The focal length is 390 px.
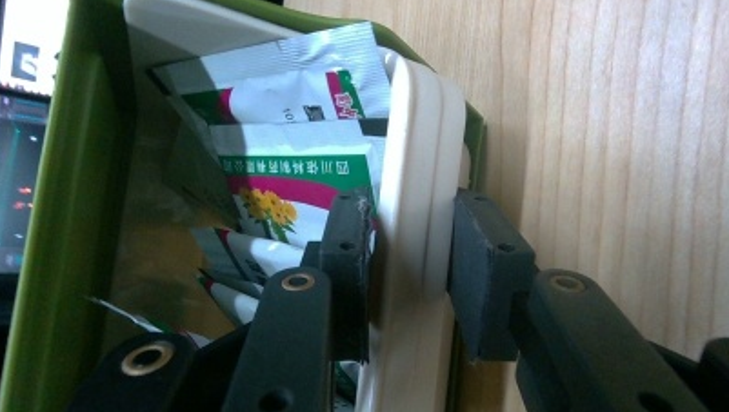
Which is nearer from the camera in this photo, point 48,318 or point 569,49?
point 48,318

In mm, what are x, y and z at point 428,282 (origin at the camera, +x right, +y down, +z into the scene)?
(15, 18, 93)

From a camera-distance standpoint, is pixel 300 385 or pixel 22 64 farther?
pixel 22 64

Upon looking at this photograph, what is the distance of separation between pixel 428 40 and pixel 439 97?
0.114 meters

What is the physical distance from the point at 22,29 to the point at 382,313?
1631 mm

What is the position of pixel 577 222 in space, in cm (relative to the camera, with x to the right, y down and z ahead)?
(6.2, 0.5, 11.3)

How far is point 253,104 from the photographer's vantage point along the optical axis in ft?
0.401

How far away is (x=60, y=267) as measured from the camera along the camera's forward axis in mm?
99

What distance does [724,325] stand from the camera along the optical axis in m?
0.082

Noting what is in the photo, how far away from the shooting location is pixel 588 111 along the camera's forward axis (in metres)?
0.115

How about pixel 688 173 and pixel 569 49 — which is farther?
pixel 569 49

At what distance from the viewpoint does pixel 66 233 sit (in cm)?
9.9

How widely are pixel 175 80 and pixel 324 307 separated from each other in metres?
0.096

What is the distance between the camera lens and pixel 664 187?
3.72 inches

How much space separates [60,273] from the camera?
0.099 metres

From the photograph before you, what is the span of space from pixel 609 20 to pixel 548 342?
0.100 metres

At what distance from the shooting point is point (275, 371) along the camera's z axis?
51 mm

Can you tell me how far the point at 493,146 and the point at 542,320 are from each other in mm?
93

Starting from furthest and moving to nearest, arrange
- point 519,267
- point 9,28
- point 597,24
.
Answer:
point 9,28
point 597,24
point 519,267

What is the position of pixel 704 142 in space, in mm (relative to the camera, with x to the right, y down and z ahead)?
(78, -15, 89)

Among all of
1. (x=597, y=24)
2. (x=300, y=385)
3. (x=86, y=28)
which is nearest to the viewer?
(x=300, y=385)

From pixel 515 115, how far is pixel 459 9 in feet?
0.218

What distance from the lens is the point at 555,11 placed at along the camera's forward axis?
0.423 feet
